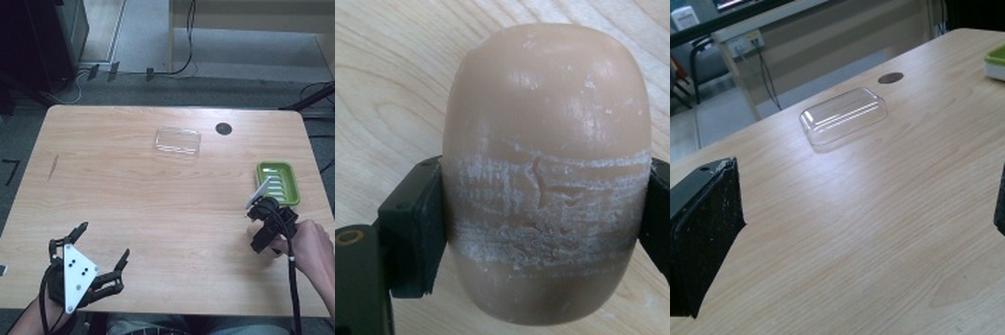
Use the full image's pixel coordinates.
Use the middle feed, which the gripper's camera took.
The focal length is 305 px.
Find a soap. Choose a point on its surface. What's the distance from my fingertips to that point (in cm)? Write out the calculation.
Where the fingertips would meet: at (546, 184), depth ≈ 11.2 cm
Soap: at (547, 173), depth ≈ 6.9 cm
Ahead = object depth - fingertip depth = 6.9 - 11.2 = -4.3 cm
Right of the fingertips ≈ -0.3 cm
Down from the fingertips ≈ -0.5 cm
Straight-line distance = sqrt(ahead^2 + right^2 + down^2) = sqrt((-4.3)^2 + (-0.3)^2 + (-0.5)^2) = 4.3 cm
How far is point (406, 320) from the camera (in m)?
0.156
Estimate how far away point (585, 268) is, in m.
0.078
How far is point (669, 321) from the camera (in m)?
0.168
